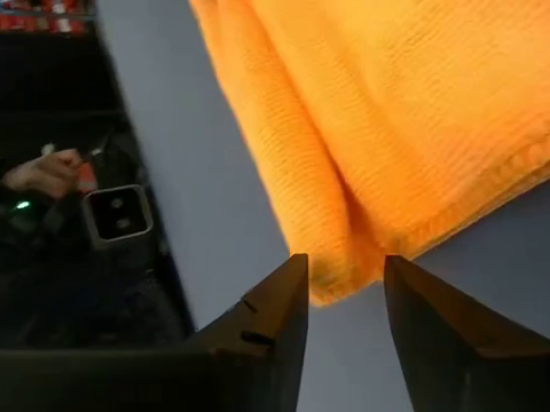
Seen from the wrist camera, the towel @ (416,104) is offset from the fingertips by 1.9 cm right.
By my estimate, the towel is 10.1 cm from the camera.
